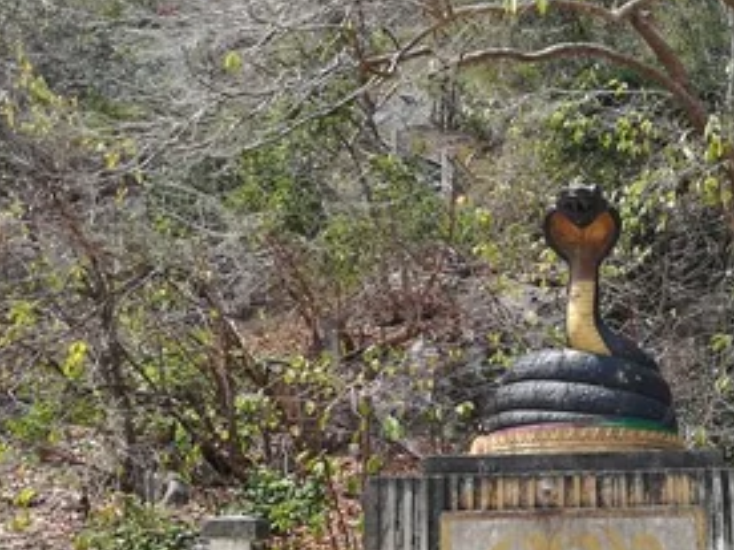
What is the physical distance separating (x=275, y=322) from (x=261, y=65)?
10.3 ft

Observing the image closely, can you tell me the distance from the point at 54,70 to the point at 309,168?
7479mm

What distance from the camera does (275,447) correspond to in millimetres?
13001

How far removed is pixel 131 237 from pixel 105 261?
0.34 metres

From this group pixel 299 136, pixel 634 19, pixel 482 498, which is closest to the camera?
pixel 482 498

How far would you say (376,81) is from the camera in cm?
1111

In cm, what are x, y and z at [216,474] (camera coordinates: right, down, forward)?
(-152, 203, 1316)

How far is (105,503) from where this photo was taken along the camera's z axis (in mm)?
13257

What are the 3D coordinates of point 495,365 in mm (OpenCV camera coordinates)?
(1209, 847, 11946)

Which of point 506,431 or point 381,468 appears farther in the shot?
point 381,468

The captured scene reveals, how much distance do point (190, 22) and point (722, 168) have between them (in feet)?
16.4

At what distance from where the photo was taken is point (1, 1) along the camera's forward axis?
2074 cm

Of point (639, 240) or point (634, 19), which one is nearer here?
point (634, 19)

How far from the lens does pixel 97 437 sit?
13.2 metres

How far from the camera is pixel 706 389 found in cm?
1200

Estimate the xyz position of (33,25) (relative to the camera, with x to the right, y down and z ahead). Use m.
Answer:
(-4.92, -3.69, 20.28)

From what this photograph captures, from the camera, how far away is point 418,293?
42.2ft

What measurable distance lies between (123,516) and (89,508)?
152 centimetres

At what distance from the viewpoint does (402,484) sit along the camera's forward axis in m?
8.06

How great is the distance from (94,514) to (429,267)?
4.10 meters

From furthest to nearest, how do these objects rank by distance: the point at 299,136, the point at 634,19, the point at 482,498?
the point at 299,136
the point at 634,19
the point at 482,498

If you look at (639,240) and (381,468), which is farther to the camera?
(639,240)

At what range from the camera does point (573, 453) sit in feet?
25.9
